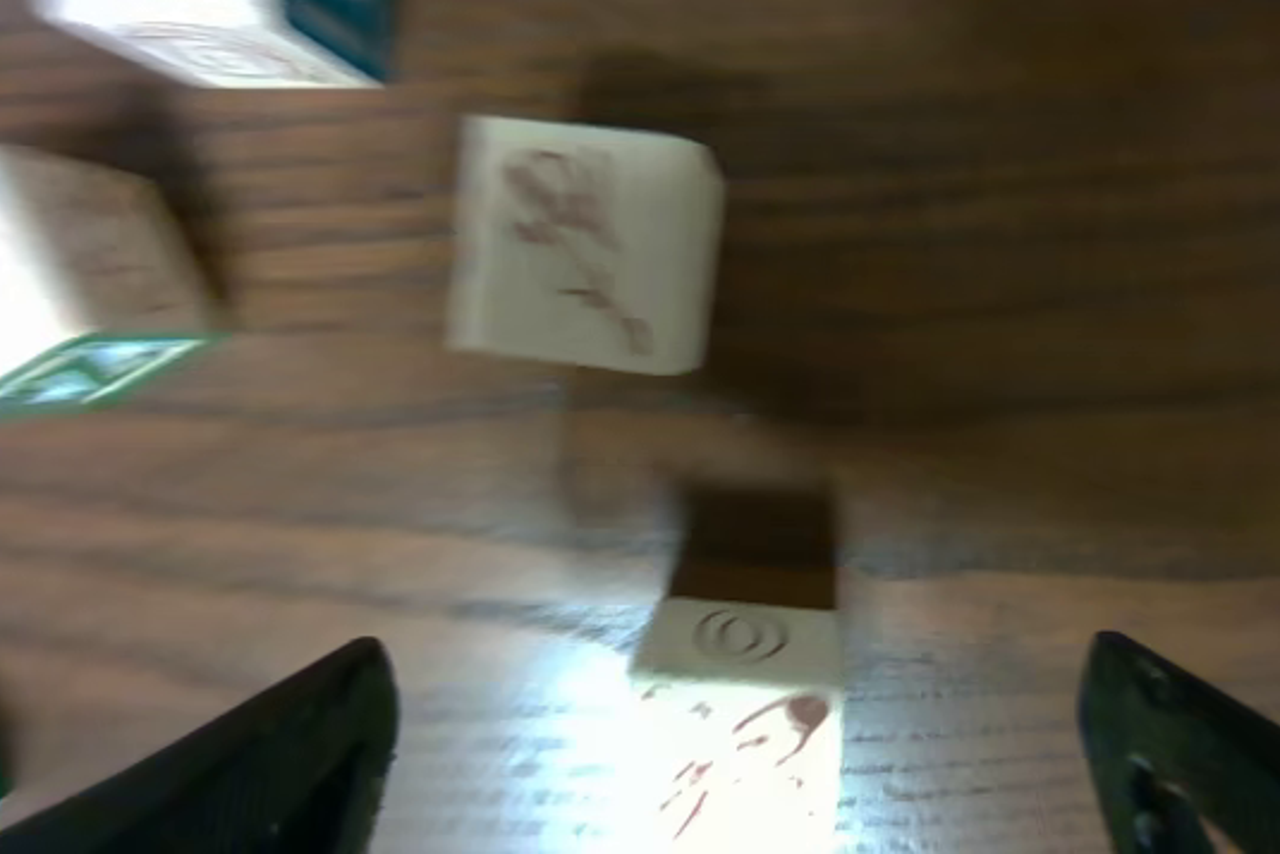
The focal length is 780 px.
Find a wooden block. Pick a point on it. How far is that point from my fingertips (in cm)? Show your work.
Where the fingertips would meet: at (720, 705), depth ≈ 9.5 cm
Wooden block: at (738, 661), depth ≈ 11.3 cm
Ahead = object depth − fingertip depth = 11.3 − 9.5 = 1.8 cm
Right of the fingertips ≈ 0.2 cm
Down from the fingertips ≈ 0.0 cm
Total distance = √(ahead² + right² + down²) = √(1.8² + 0.2² + 0.0²) = 1.8 cm
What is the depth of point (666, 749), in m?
0.109
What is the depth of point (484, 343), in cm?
10.4
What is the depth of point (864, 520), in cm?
13.2
